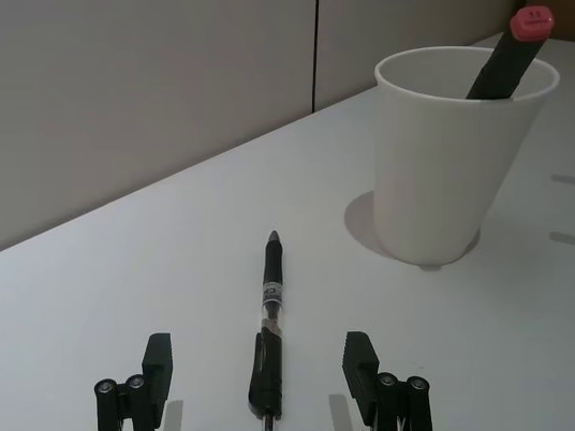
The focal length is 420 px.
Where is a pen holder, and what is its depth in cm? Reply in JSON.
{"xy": [445, 147], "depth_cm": 21.2}
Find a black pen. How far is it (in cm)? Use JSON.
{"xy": [267, 383], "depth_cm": 20.7}
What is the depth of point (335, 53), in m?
0.465
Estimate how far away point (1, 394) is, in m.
0.224
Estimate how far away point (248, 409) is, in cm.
20.8
